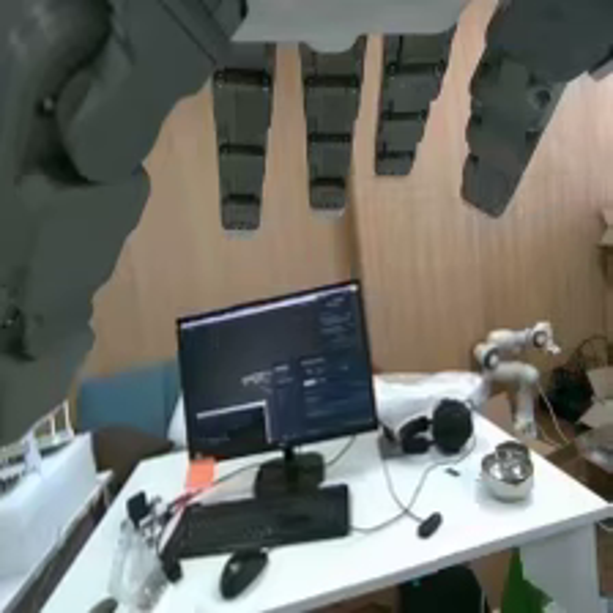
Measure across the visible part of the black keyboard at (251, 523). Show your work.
Real size: about 42.7 cm
Endpoints: (173, 534), (349, 510)
Size in the image = sqrt((349 - 173)^2 + (534 - 510)^2) = 178 px
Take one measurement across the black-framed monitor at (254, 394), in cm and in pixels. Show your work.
Real size: about 52.0 cm
Endpoints: (186, 404), (370, 377)
Size in the image = sqrt((370 - 186)^2 + (404 - 377)^2) = 186 px
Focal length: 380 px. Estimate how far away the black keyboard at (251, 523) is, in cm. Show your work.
Distance from the camera = focal length * real size / size in the image = 380 * 42.7 / 178 = 91.2 cm
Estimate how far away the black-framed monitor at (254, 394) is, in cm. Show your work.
Distance from the camera = focal length * real size / size in the image = 380 * 52.0 / 186 = 106.2 cm
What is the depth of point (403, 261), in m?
2.666
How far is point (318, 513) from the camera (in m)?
0.880
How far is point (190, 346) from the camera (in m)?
1.065
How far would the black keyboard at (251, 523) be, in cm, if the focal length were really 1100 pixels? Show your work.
Distance from the camera = focal length * real size / size in the image = 1100 * 42.7 / 178 = 263.9 cm
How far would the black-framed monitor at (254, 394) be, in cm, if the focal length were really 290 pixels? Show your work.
Distance from the camera = focal length * real size / size in the image = 290 * 52.0 / 186 = 81.1 cm
